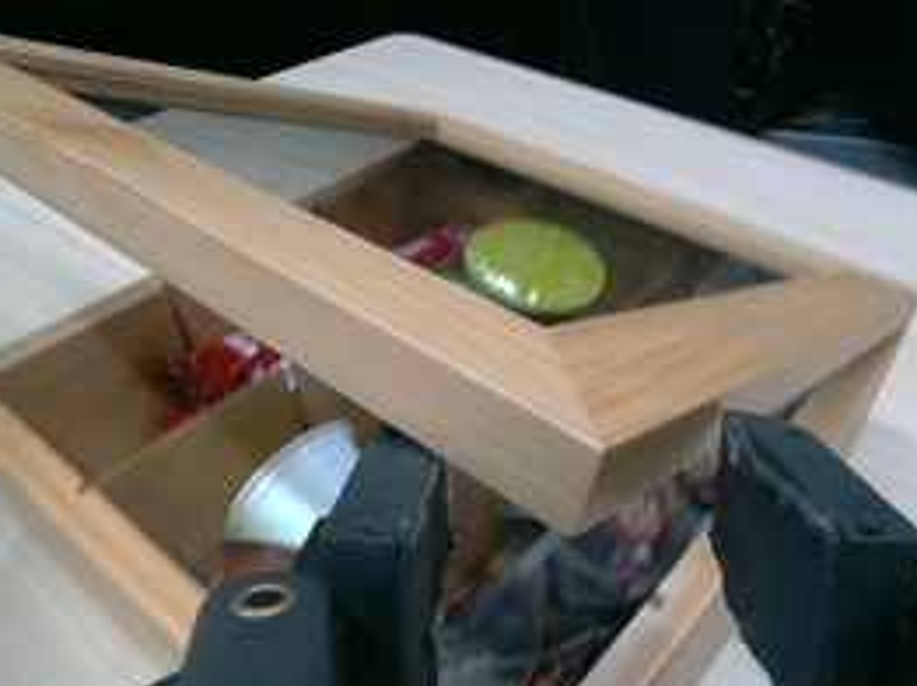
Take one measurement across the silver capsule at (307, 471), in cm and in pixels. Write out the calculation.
Physical size: about 4.8 cm
Endpoints: (248, 545), (345, 425)
Apparent size = sqrt((345 - 248)^2 + (545 - 425)^2) = 154 px
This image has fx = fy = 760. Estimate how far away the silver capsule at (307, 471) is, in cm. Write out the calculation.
Depth = focal length * physical size / apparent size = 760 * 4.8 / 154 = 23.7 cm
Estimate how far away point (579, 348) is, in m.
0.115
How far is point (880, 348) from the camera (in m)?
0.249
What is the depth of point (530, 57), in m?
1.780
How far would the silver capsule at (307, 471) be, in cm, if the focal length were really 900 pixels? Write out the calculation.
Depth = focal length * physical size / apparent size = 900 * 4.8 / 154 = 28.1 cm
